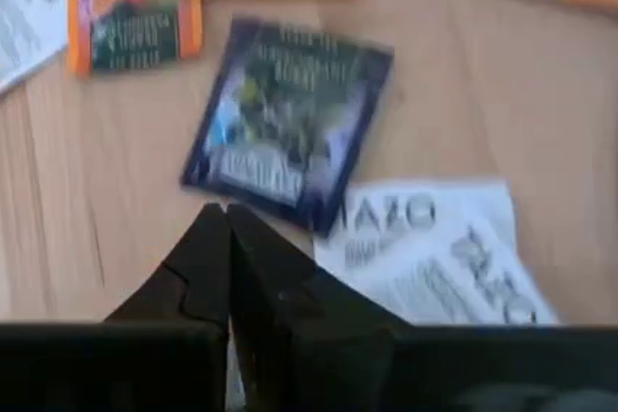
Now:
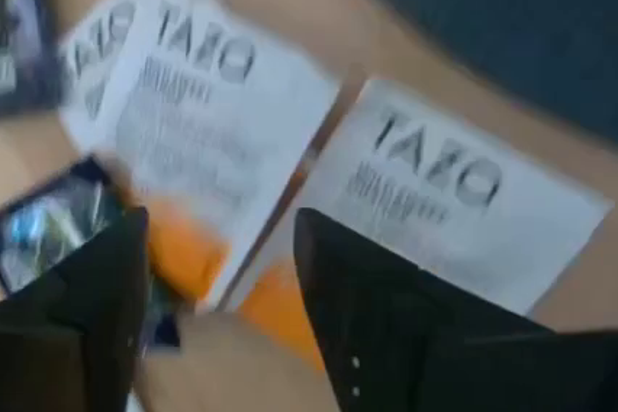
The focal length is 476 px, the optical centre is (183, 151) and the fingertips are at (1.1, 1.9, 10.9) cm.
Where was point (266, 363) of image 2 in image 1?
out of view
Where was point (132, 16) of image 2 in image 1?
[434, 216]
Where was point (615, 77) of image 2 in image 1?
out of view
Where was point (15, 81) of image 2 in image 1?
[296, 199]
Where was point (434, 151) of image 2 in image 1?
out of view
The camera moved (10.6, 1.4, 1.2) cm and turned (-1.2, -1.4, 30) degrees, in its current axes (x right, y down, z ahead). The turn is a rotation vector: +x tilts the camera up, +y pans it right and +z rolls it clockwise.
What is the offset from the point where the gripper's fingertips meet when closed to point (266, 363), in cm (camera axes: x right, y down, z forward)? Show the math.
Match in image 1: out of view, so can't triangulate
Depth by eye ≈ 14.8 cm
Right of the camera = (x - centre x) * depth / focal length = (266 - 183) * 14.8 / 476 = 2.6 cm
Down from the camera = (y - centre y) * depth / focal length = (363 - 151) * 14.8 / 476 = 6.6 cm
Offset = (right, down, depth) - fingertips = (2.6, 6.6, 14.8) - (1.1, 1.9, 10.9) = (1.5, 4.7, 3.9) cm
Between the fingers? no
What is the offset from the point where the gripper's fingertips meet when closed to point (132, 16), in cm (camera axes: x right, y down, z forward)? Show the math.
Match in image 1: (434, 216)
Lens distortion: small
Without the rotation = (434, 216) rotated by (1.2, 1.4, -30) degrees = (445, 68)
Parallax in x = 445 - 132 = 313 px
Pixels from centre = 445 - 183 = 262 px
Depth = (focal length * move right - pixels from centre * move ahead) / parallax = (476 * 10.6 - 262 * 1.2) / 313 = (5045.6 - 314.4) / 313 = 4731.2 / 313 = 15.1 cm
Right of the camera = (x - centre x) * depth / focal length = (132 - 183) * 15.1 / 476 = -1.6 cm
Down from the camera = (y - centre y) * depth / focal length = (16 - 151) * 15.1 / 476 = -4.3 cm
Offset = (right, down, depth) - fingertips = (-1.6, -4.3, 15.1) - (1.1, 1.9, 10.9) = (-2.7, -6.2, 4.2) cm
Between the fingers? no
